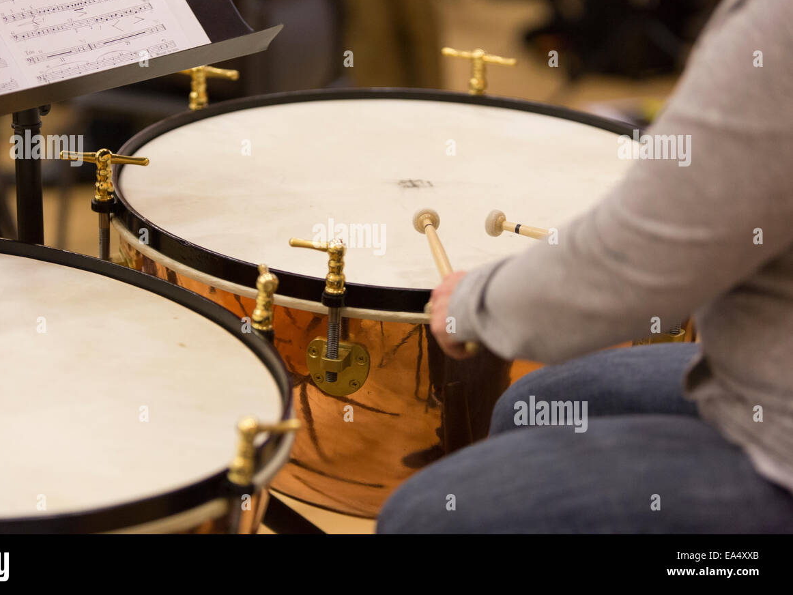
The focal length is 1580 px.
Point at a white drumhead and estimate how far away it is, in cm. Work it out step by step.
Pixel: (370, 181)
Opposite edges: (122, 187), (623, 173)
Size in the image = sqrt((623 - 122)^2 + (187 - 173)^2) = 501 px
Actual size ≈ 66.0 cm
Depth = focal length * actual size / size in the image = 1580 * 66.0 / 501 = 208.1 cm
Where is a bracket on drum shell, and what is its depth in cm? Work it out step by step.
Pixel: (332, 351)
Opposite edges: (323, 243), (341, 394)
Size in the image = sqrt((341 - 323)^2 + (394 - 243)^2) = 152 px
Actual size ≈ 17.0 cm
Depth = focal length * actual size / size in the image = 1580 * 17.0 / 152 = 176.7 cm
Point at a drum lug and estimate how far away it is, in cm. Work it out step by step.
Pixel: (264, 303)
Opposite edges: (263, 337), (266, 266)
Size in the image = sqrt((266 - 263)^2 + (337 - 266)^2) = 71 px
Actual size ≈ 7.3 cm
Depth = focal length * actual size / size in the image = 1580 * 7.3 / 71 = 162.5 cm
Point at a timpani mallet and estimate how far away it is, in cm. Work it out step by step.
Pixel: (439, 252)
Opposite edges: (421, 210), (474, 353)
Size in the image = sqrt((474 - 421)^2 + (353 - 210)^2) = 153 px
Actual size ≈ 17.4 cm
Depth = focal length * actual size / size in the image = 1580 * 17.4 / 153 = 179.7 cm
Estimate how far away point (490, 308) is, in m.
1.468
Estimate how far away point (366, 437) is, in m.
1.814
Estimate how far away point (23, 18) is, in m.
1.806
